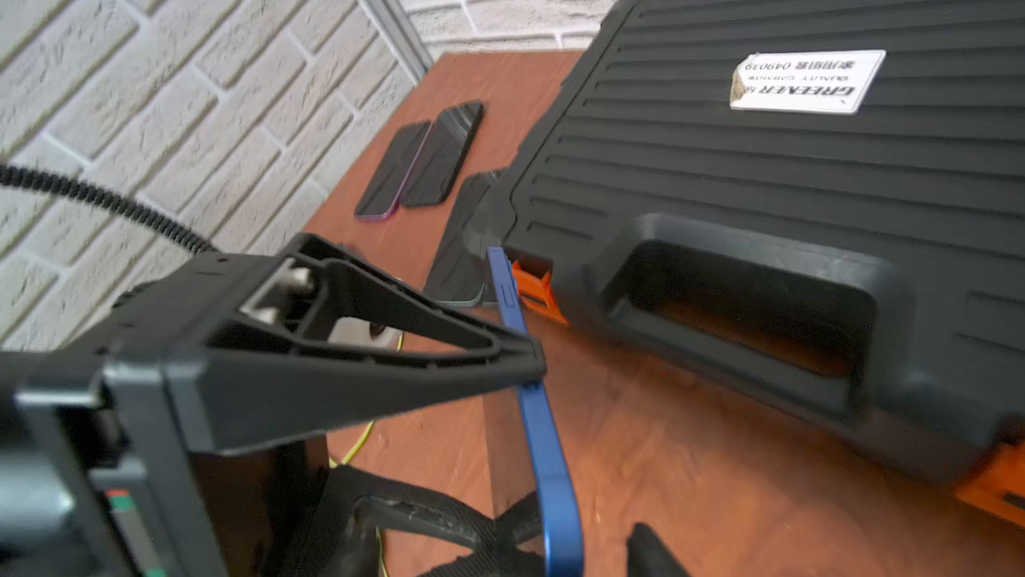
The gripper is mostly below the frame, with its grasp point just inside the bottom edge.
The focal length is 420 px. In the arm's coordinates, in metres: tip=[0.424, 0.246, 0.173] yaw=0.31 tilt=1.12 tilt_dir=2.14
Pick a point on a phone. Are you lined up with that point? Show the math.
Phone: at (539, 438)
Spot straight below the gripper: (611, 575)
Error right in the picture ≈ 0.009 m, ignoring height (the point only appears left of the landing spot because of the viewpoint)
Error up in the picture ≈ 0.022 m
Picture right, in the arm's axes = (cos(yaw), sin(yaw)) = (cos(0.31), sin(0.31)) = (0.952, 0.305)
Picture up, in the arm's axes = (-sin(yaw), cos(yaw)) = (-0.305, 0.952)
Move = error right × picture right + error up × picture up = 0.009 × (0.952, 0.305) + 0.022 × (-0.305, 0.952) = (0.002, 0.024) m
New position = tip + move = (0.424, 0.246) + (0.002, 0.024) = (0.426, 0.270) m
Length of the move = √(0.002² + 0.024²) = 0.024 m
Lined up (within 0.02 m)? 0.024 ≥ 0.02, so no
